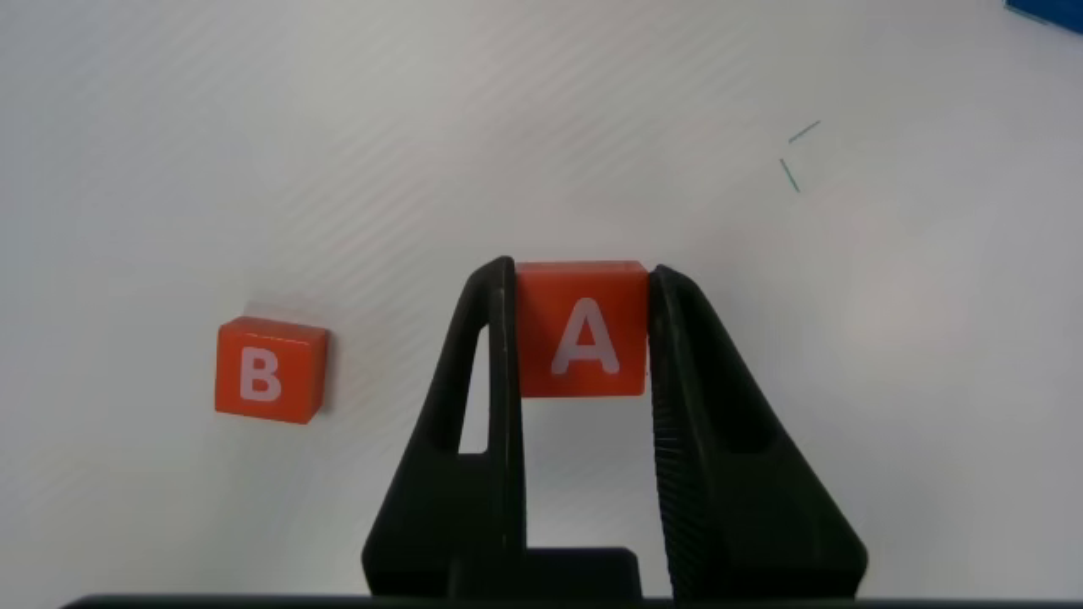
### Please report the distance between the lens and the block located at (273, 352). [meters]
The depth is 0.171 meters.

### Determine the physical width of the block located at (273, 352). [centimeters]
Just about 3.3 centimeters.

